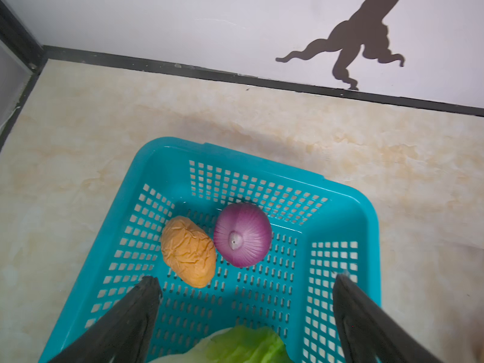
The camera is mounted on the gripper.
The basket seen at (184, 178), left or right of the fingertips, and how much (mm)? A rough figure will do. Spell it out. Left seventy-two millimetres
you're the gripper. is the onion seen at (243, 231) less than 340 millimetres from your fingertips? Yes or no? Yes
